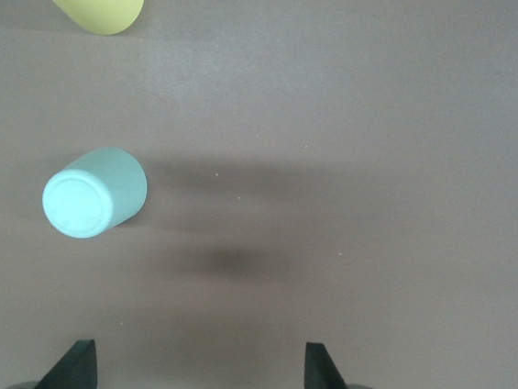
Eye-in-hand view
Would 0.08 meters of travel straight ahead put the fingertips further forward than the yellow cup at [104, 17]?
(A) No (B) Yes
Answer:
A
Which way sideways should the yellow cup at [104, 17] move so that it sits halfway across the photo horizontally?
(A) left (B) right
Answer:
B
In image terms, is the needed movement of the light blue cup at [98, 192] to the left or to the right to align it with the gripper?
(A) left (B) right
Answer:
B
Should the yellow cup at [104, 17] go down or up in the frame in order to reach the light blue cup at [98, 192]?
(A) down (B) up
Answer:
A
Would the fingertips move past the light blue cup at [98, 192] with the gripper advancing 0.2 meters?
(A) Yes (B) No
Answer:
A
